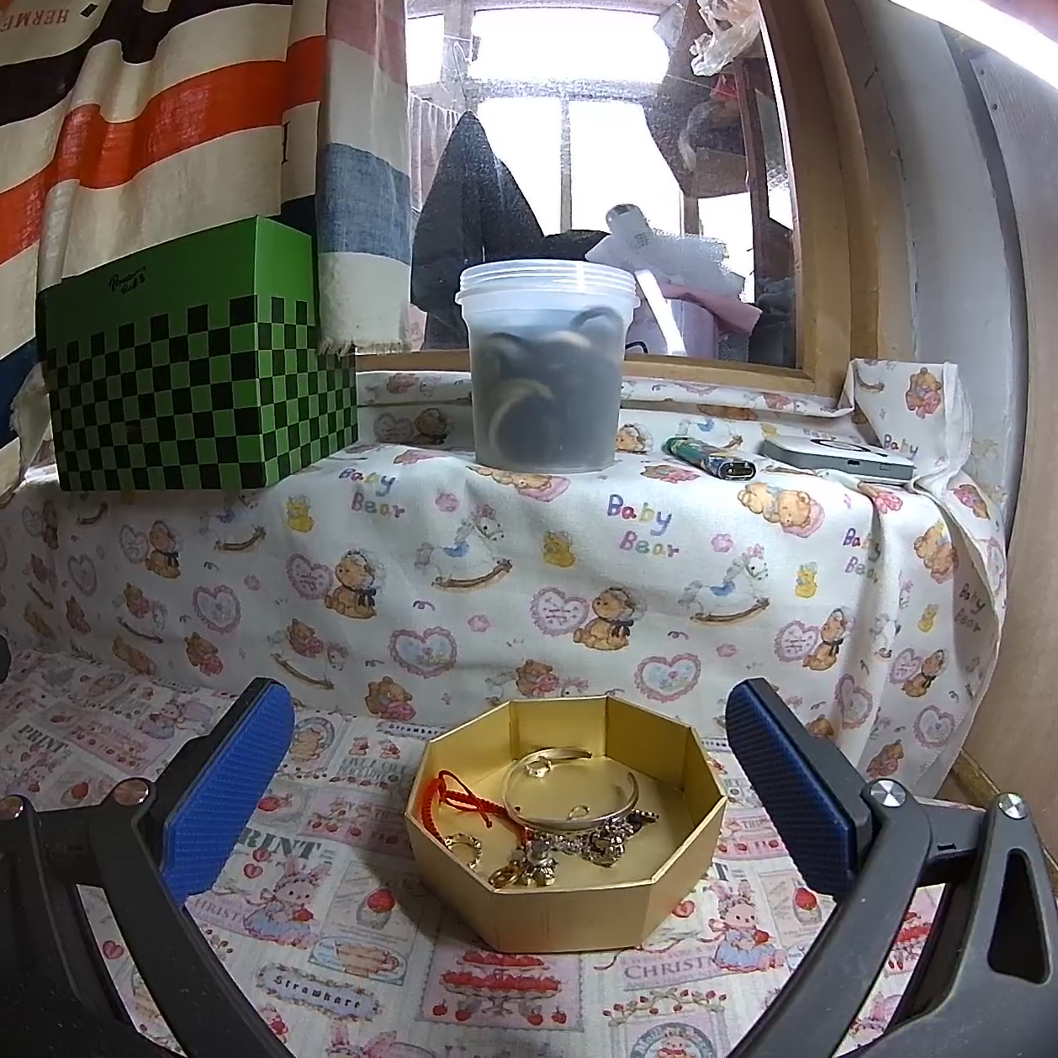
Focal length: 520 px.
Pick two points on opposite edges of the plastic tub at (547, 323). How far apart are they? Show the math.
True size ≈ 7.7 cm
Edge pixels: (471, 366), (621, 366)
Size in the image = 621 - 471 = 150 px
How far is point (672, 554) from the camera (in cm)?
23.6
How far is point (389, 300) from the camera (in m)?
0.27
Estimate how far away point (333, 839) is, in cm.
19.0
